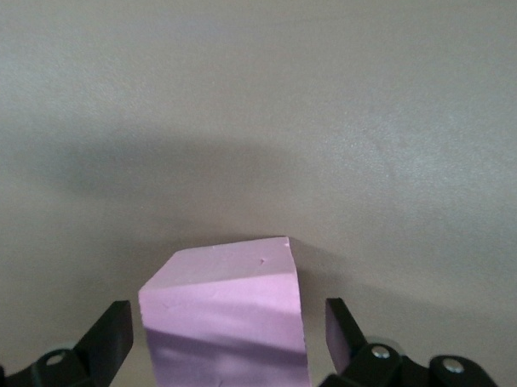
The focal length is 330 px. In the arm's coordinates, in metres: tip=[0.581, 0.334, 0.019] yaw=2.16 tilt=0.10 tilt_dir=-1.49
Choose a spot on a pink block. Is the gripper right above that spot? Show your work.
Pink block: at (224, 315)
Going straight down, the gripper lands at: (229, 304)
Offset right in the image ≈ 0.003 m
Offset up in the image ≈ 0.012 m, after correcting for the viewing angle (in raw pixels, the point is below the landing spot)
Image right, in the arm's axes = (cos(yaw), sin(yaw)) = (cos(2.16), sin(2.16)) = (-0.556, 0.831)
Image up, in the arm's axes = (-sin(yaw), cos(yaw)) = (-0.831, -0.556)
Move = offset right × image right + offset up × image up = 0.003 × (-0.556, 0.831) + 0.012 × (-0.831, -0.556) = (-0.012, -0.004) m
New position = tip + move = (0.581, 0.334) + (-0.012, -0.004) = (0.569, 0.330) m
Length of the move = √((-0.012)² + (-0.004)²) = 0.013 m
Lined up (within 0.02 m)? 0.013 < 0.02, so yes
